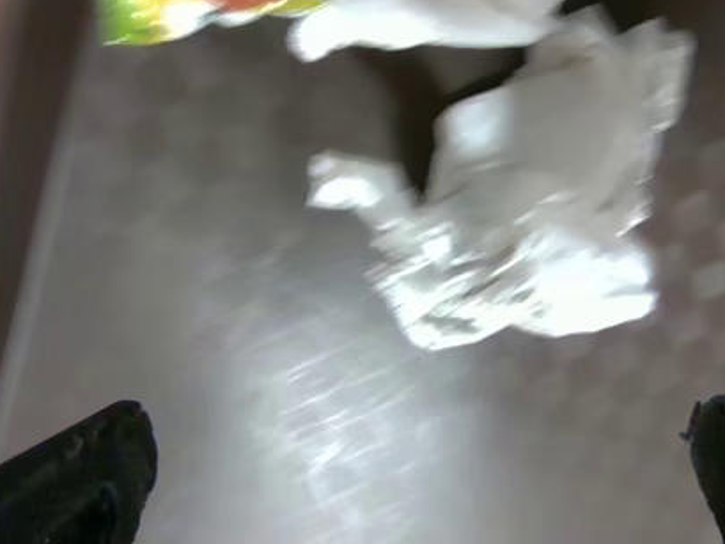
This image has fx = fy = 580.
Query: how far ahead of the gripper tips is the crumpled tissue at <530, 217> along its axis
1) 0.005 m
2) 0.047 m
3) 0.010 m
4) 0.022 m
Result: 2)
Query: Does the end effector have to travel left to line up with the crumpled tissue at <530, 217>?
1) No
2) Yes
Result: 1)
